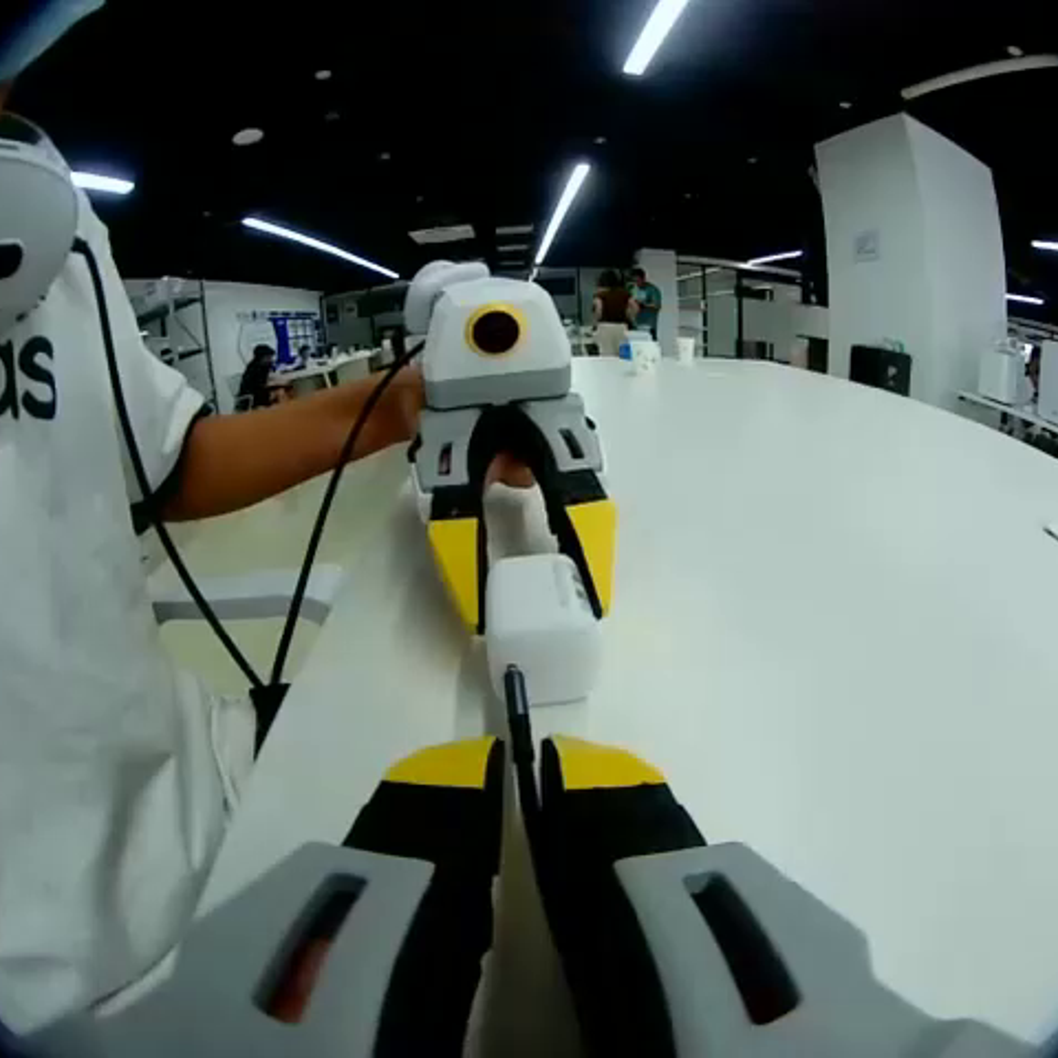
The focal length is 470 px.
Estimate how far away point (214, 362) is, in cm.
426.6
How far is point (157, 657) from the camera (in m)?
0.237
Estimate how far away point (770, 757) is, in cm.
12.2
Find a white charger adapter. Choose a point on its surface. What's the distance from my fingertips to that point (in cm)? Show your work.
Where the fingertips would meet: pixel (559, 728), depth ≈ 12.8 cm
White charger adapter: pixel (543, 627), depth ≈ 14.6 cm
Ahead = object depth - fingertip depth = 14.6 - 12.8 = 1.8 cm
Right of the fingertips ≈ -0.4 cm
Down from the fingertips ≈ -2.7 cm
Distance = √(ahead² + right² + down²) = √(1.8² + (-0.4)² + (-2.7)²) = 3.3 cm
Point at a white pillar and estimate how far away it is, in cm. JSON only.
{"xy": [660, 263], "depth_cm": 567.5}
